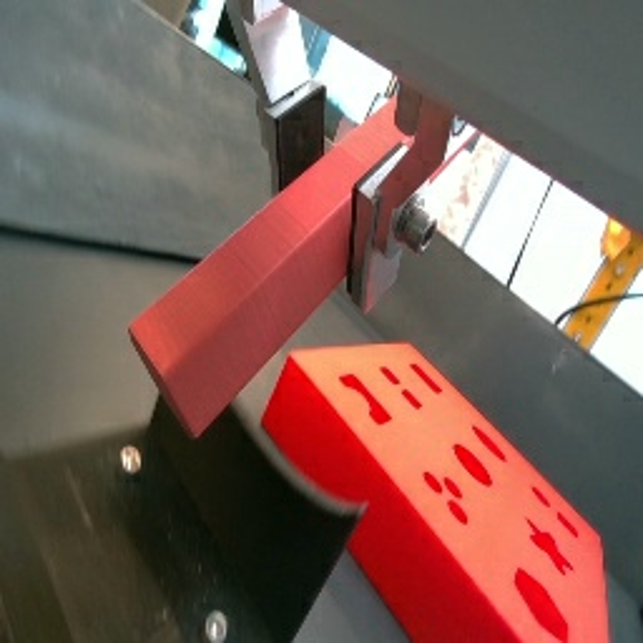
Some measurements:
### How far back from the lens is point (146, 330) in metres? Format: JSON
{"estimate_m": 0.102}

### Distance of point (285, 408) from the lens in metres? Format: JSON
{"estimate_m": 0.281}

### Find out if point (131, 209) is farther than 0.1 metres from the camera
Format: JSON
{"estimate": true}

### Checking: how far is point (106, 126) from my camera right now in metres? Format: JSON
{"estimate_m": 0.356}

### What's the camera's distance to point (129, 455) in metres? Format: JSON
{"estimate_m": 0.194}

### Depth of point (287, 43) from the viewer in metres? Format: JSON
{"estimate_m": 0.127}

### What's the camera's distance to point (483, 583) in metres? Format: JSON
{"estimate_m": 0.210}

